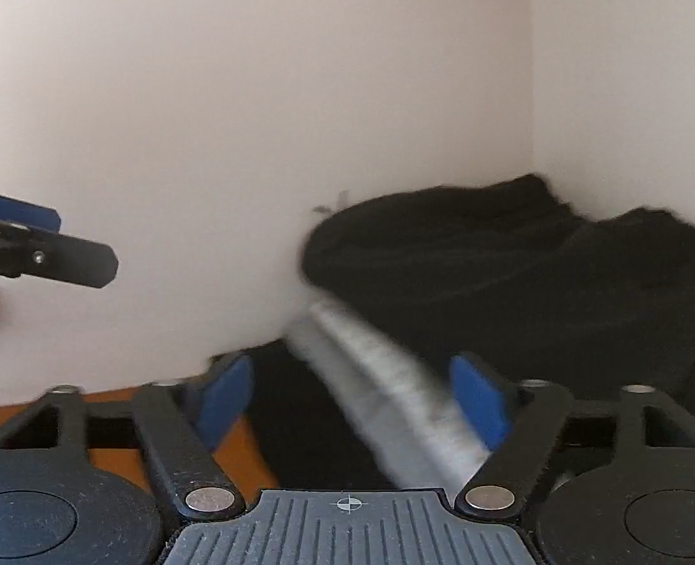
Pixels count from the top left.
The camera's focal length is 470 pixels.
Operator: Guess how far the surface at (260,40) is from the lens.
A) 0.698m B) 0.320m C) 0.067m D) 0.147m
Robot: B
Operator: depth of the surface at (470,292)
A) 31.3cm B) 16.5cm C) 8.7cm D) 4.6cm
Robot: A
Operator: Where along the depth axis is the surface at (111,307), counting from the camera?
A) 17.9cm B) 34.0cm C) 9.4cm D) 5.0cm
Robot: B
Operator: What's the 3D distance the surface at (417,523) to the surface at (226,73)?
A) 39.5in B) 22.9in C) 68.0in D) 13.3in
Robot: D
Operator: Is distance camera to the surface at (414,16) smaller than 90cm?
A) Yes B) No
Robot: A
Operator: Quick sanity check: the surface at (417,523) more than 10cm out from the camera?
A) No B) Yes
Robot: A
